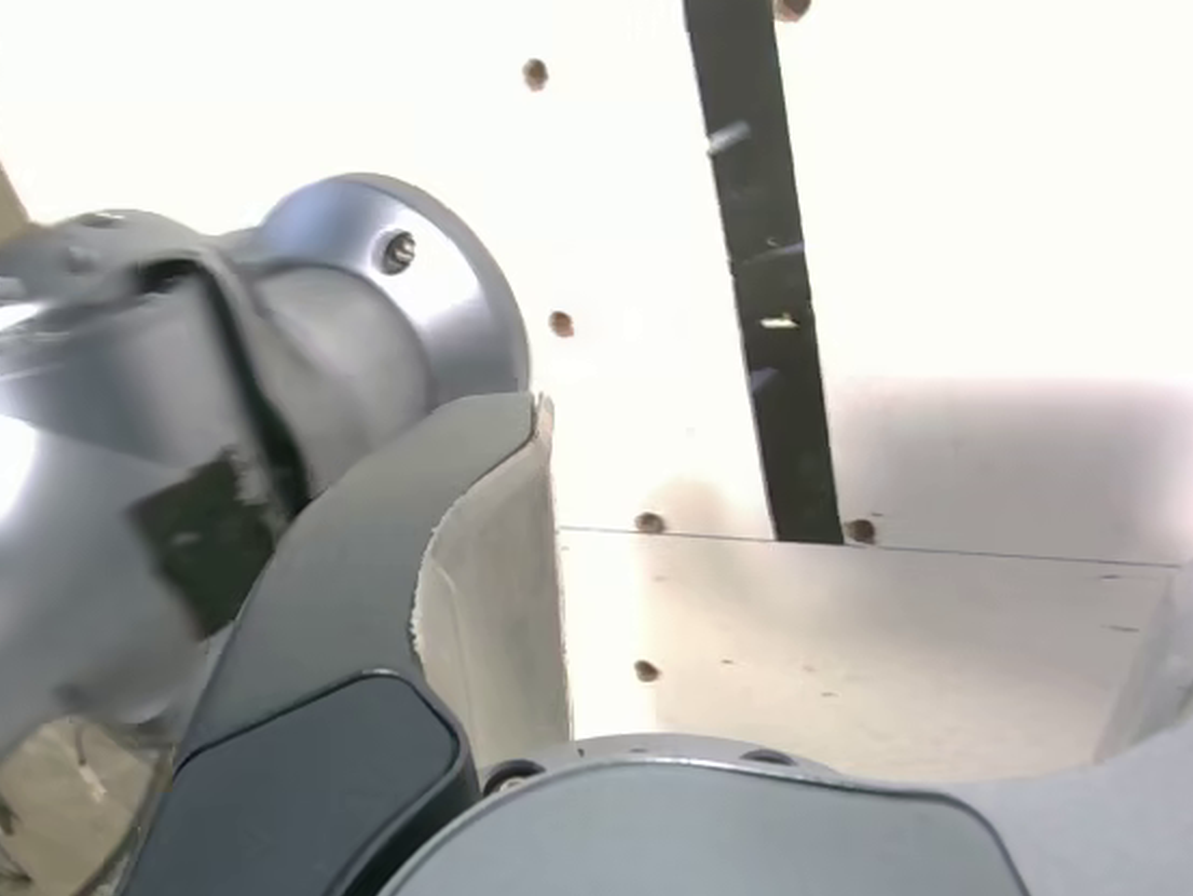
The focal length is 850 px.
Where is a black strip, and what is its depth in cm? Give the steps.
Position in the image: (769, 266)
Endpoints: (730, 263), (803, 252)
Size in the image = √((803 − 730)² + (263 − 252)²) = 74 px
Actual size ≈ 1.8 cm
Distance = focal length × actual size ÷ size in the image = 850 × 1.8 ÷ 74 = 20.7 cm
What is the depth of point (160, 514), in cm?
17.6
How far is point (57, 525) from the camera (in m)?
0.163
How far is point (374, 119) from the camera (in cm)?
23.9
